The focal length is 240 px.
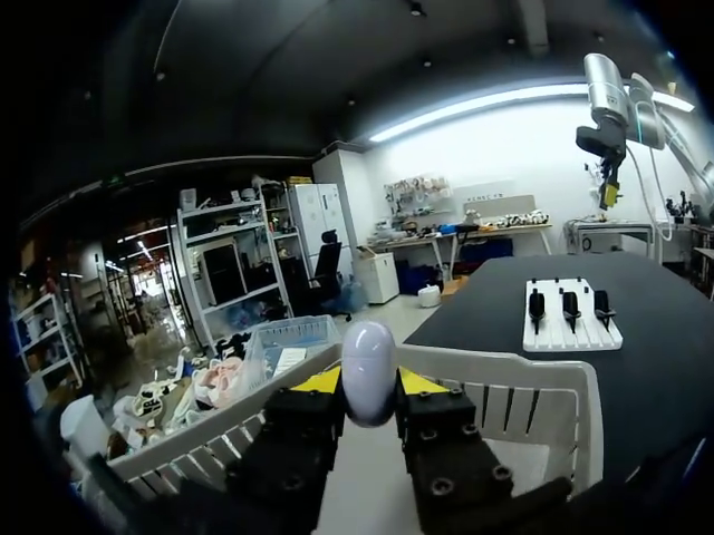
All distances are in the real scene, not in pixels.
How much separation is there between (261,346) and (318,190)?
125.62 inches

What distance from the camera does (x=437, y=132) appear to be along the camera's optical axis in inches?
120.08

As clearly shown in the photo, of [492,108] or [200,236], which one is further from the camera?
[492,108]

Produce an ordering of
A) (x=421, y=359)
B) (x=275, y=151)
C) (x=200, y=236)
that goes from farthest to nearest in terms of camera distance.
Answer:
1. (x=275, y=151)
2. (x=200, y=236)
3. (x=421, y=359)

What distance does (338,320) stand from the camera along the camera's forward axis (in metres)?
2.846

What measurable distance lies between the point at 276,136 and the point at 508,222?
378.1 cm

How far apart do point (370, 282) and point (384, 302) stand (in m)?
0.333

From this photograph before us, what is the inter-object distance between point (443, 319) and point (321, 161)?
421.7 centimetres

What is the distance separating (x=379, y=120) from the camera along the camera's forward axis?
3149 millimetres

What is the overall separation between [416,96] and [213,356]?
14.685ft

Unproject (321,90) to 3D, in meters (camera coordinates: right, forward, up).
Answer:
(-0.759, 2.571, 2.798)

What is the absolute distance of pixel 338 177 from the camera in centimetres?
369.3

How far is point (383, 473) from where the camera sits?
0.483ft

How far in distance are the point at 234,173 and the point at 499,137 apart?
423.6 cm

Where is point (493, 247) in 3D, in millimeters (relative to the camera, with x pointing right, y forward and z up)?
(1538, 2719, 417)

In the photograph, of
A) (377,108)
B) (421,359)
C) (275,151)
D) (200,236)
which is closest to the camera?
(421,359)

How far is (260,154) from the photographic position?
3.333 meters

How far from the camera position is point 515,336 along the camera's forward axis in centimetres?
30.0

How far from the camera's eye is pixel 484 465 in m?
0.046

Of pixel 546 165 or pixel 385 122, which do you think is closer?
pixel 546 165

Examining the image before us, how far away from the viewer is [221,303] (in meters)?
2.320

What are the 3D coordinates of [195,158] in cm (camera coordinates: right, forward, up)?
(-286.2, 260.0, 196.6)

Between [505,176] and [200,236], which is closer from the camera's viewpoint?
[200,236]
